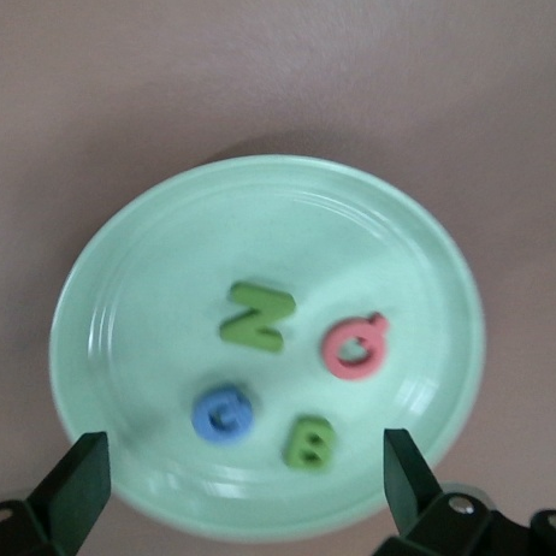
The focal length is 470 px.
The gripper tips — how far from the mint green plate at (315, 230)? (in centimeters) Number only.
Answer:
9.9
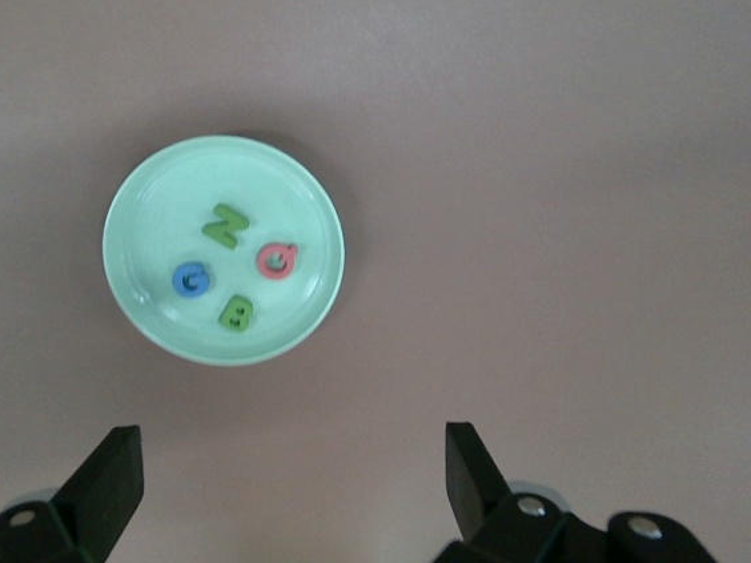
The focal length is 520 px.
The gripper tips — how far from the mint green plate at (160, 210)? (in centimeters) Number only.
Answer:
31.2
